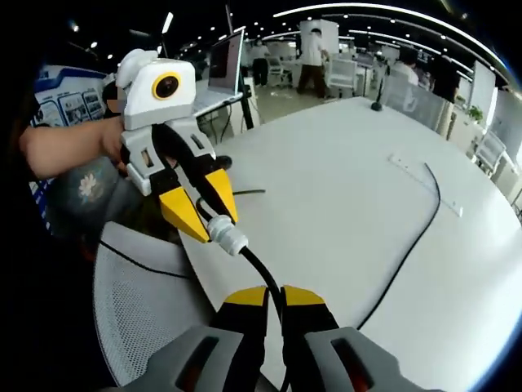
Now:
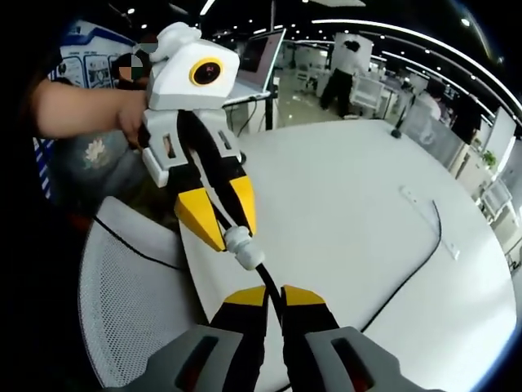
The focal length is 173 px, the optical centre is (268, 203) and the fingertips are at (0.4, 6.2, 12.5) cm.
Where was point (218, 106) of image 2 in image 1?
[187, 114]
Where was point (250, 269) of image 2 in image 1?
[234, 254]
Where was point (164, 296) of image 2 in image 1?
[177, 305]
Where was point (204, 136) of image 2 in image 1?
[176, 142]
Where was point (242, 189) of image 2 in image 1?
[218, 181]
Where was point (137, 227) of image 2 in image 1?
[142, 245]
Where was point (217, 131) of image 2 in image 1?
[189, 135]
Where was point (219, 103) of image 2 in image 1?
[186, 111]
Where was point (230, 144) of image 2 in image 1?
[202, 144]
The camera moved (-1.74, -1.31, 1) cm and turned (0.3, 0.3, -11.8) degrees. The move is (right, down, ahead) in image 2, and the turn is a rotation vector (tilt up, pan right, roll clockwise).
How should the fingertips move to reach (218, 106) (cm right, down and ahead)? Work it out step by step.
Match in image 1: (187, 114)
Lens distortion: too large to triangulate
Estimated depth ≈ 14.7 cm
Right of the camera ≈ -4.9 cm
Down from the camera ≈ -9.5 cm
Offset = (right, down, depth) − fingertips = (-4.9, -9.5, 14.7) − (0.4, 6.2, 12.5) = (-5.3, -15.7, 2.2) cm
Would the fingertips close on that exact spot? no
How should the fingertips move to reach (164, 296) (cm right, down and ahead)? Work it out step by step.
Match in image 1: (177, 305)
Lens distortion: too large to triangulate
Estimated depth ≈ 20.6 cm
Right of the camera ≈ -16.3 cm
Down from the camera ≈ 14.7 cm
Offset = (right, down, depth) − fingertips = (-16.3, 14.7, 20.6) − (0.4, 6.2, 12.5) = (-16.7, 8.5, 8.1) cm
Would the fingertips close on that exact spot? no
